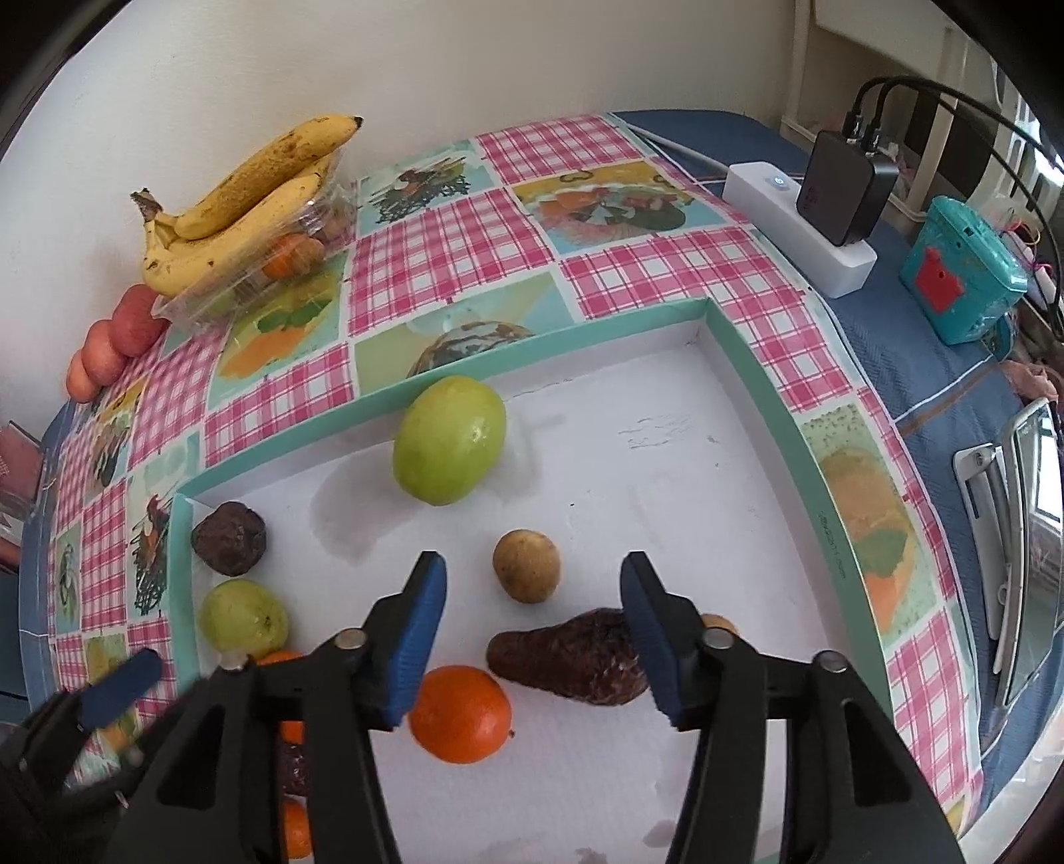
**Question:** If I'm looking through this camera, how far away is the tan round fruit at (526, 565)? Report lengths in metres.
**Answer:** 0.135 m

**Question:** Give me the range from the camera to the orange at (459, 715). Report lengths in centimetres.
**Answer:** 10.8 cm

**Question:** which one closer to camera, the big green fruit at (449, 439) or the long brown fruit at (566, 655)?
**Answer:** The long brown fruit

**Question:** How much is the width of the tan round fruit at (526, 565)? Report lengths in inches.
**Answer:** 1.0 in

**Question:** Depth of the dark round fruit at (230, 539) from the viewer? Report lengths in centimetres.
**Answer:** 14.5 cm

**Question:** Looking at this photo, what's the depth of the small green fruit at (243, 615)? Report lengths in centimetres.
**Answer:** 12.6 cm

